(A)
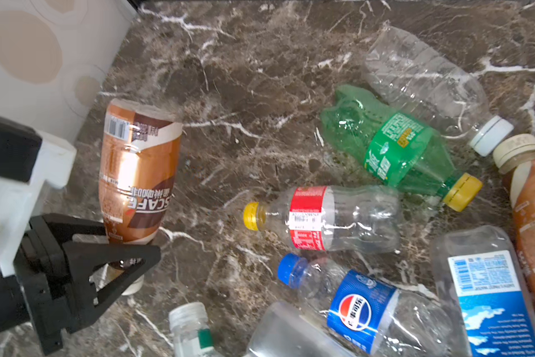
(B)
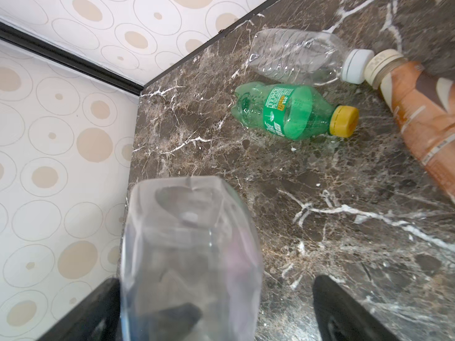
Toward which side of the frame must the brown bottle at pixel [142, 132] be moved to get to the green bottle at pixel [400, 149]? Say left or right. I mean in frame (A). right
